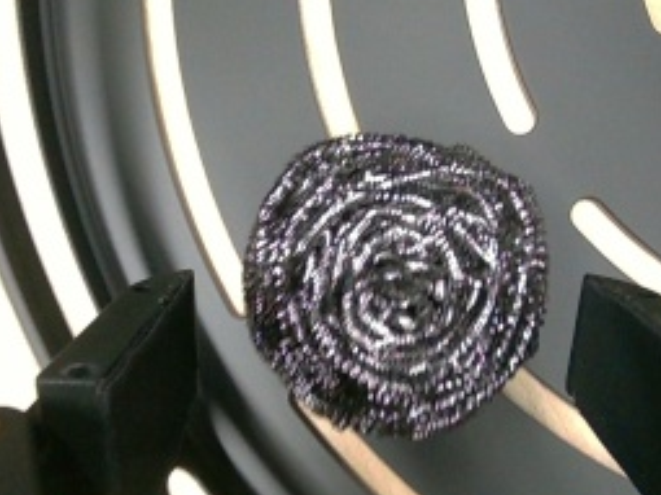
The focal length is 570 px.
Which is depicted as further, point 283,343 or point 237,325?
point 237,325

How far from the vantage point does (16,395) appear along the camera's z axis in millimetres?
150

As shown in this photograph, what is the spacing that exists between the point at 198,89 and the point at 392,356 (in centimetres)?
8.6

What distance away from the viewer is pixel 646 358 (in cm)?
7.9

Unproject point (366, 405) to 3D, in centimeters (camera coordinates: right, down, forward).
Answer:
(0.7, 3.0, 10.7)

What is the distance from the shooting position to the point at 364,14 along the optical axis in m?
0.141

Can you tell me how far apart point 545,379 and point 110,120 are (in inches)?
5.02

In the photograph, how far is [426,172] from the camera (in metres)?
0.106

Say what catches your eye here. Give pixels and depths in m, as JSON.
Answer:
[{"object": "dark corner caddy", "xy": [610, 71], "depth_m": 0.136}]

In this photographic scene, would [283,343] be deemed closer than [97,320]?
No

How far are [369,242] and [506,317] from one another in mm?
29

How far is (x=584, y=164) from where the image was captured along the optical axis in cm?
13.6

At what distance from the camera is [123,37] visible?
14.6 centimetres

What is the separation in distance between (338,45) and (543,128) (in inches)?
2.14

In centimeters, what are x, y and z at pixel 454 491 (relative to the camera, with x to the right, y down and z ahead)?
(3.1, 6.1, 13.8)

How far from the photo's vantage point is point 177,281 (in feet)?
0.314

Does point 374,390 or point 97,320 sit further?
point 374,390

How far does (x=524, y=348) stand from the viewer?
0.347ft
